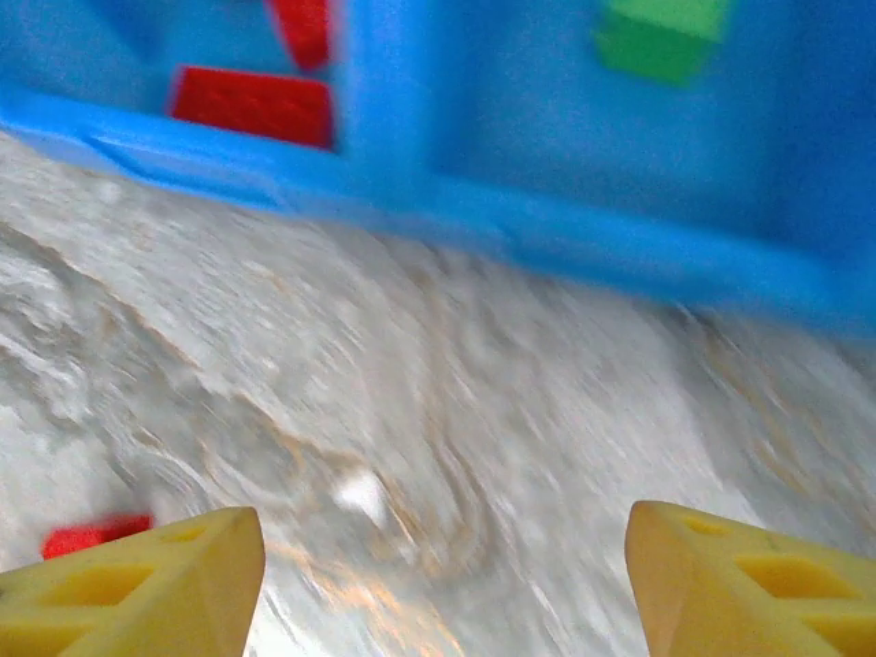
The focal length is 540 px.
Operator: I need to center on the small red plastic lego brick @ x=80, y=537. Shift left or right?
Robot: Left, as far as I can tell.
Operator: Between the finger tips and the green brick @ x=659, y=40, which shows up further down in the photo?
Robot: The finger tips are further down in the photo.
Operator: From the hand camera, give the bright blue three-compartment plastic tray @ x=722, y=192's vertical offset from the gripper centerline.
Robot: It's 2.9 cm up.
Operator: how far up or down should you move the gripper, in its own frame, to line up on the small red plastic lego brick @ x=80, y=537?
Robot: Move 7.5 cm down.
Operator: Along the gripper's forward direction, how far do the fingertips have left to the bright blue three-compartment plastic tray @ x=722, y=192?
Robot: Roughly 15.3 cm ahead of the tips.
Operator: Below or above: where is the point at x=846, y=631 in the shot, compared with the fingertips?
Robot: The point at x=846, y=631 appears below the fingertips in the shot.
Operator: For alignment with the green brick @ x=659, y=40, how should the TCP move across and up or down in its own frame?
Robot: You'd move 8.5 cm right and 8.6 cm up.
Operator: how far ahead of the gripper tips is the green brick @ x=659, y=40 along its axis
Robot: 16.5 cm from the fingertips.
